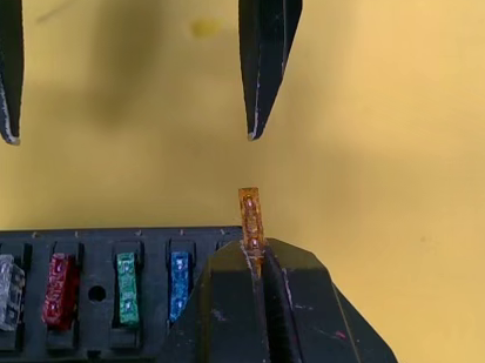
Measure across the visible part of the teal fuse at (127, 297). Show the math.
Actual span ~ 2.0 cm
Edges: (126, 253), (129, 326)
Span in pixels = sqrt((129 - 126)**2 + (326 - 253)**2) = 73 px
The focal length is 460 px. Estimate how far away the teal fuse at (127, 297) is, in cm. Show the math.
Depth = focal length * actual span / span in pixels = 460 * 2.0 / 73 = 12.6 cm
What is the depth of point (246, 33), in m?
0.144
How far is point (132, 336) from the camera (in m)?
0.119
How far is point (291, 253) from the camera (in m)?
0.087
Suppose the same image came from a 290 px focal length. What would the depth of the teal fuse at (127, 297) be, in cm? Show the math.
Depth = focal length * actual span / span in pixels = 290 * 2.0 / 73 = 7.9 cm
